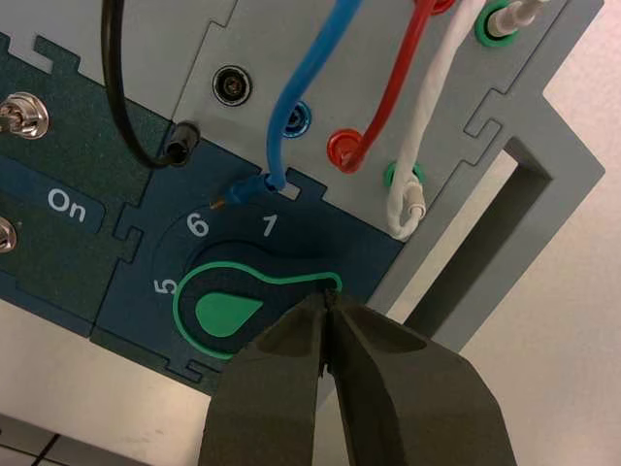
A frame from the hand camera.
**i need the depth for point [557, 42]
Report lengths in cm. No need to be exact.**
14

**If I drew a straight line from the knob near [225, 311] to point [440, 323], how long would it be in cm? No need to be exact.**
9

**Can you tell how far point [480, 258] is from the camera in cm? No need to be exact.**
17

**From where the camera stands, is the knob near [225, 311] or point [310, 302] closer?**
point [310, 302]

